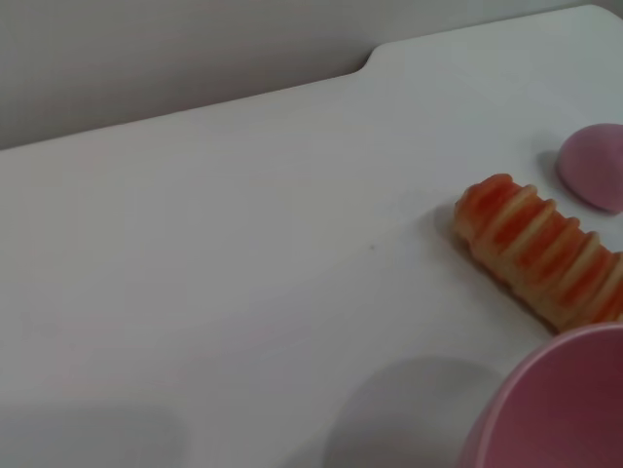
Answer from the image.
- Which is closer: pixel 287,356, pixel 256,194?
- pixel 287,356
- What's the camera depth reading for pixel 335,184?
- 363 mm
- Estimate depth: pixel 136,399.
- 243 mm
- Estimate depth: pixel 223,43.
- 377 mm
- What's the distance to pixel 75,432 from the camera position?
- 227 mm
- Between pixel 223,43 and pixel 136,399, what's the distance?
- 232 mm
